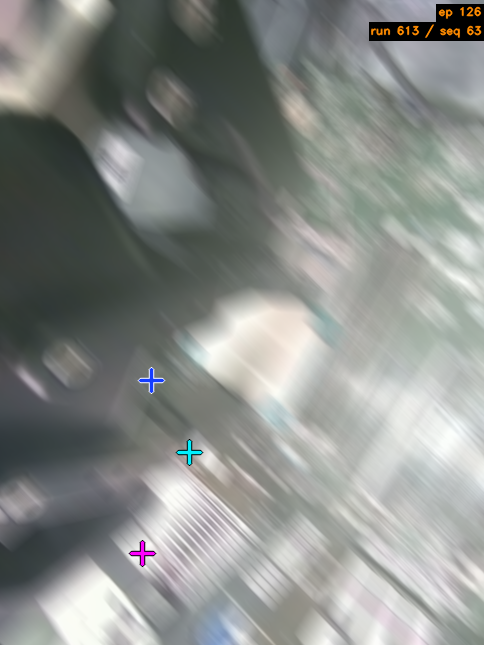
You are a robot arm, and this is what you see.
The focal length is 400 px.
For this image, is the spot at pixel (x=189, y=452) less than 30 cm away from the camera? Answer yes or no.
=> Yes
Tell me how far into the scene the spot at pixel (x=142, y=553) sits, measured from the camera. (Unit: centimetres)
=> 22.4 cm
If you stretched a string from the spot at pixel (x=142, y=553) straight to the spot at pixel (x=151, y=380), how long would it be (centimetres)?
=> 18.2 cm
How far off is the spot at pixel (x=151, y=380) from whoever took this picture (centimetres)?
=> 38.7 cm
